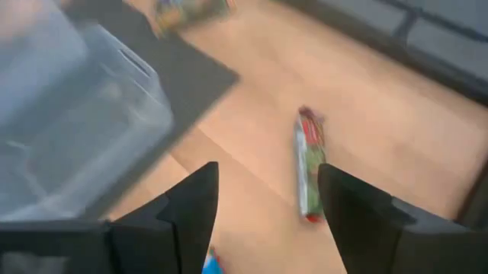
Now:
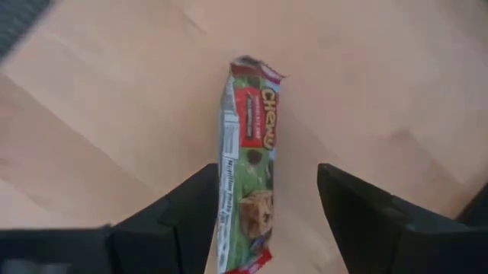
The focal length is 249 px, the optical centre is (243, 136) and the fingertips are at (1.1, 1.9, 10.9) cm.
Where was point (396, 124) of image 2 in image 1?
[395, 140]
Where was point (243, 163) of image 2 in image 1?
[309, 151]
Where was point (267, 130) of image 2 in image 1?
[319, 136]
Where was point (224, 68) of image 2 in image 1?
[295, 113]
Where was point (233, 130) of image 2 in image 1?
[302, 138]
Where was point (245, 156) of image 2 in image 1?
[310, 148]
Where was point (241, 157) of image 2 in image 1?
[308, 148]
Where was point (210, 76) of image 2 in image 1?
[288, 119]
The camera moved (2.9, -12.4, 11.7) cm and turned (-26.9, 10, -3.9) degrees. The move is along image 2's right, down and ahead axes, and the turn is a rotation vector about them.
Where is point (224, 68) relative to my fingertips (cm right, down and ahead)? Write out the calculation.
Match in image 1: (295, 113)
Lens distortion: small
Corrected for the turn = (295, 113) rotated by (26.9, -10, 3.9) degrees = (261, -16)
Parallax in y = -16 − 68 = -84 px
Pixels from centre = -16 − 136 = -152 px
Depth = (focal length × move down − pixels from centre × move ahead) ÷ parallax = (249 × (-12.4) − (-152) × 11.7) ÷ (-84) = (-3087.6 − (-1778.4)) ÷ (-84) = -1309.2 ÷ (-84) = 15.6 cm
Right of the camera = (x − centre x) × depth ÷ focal length = (224 − 243) × 15.6 ÷ 249 = -1.2 cm
Down from the camera = (y − centre y) × depth ÷ focal length = (68 − 136) × 15.6 ÷ 249 = -4.3 cm
Offset = (right, down, depth) − fingertips = (-1.2, -4.3, 15.6) − (1.1, 1.9, 10.9) = (-2.3, -6.2, 4.7) cm
Between the fingers? no
